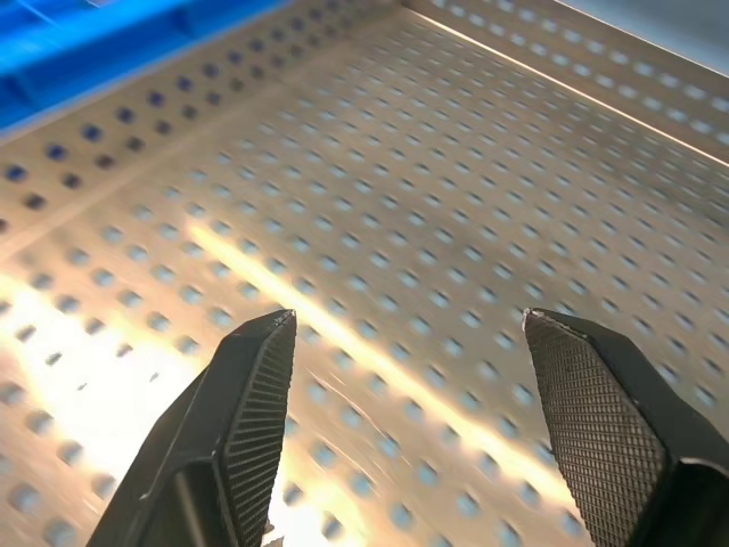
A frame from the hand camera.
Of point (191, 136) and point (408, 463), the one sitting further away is point (191, 136).
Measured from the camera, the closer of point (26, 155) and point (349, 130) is point (26, 155).
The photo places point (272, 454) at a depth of 0.08m.
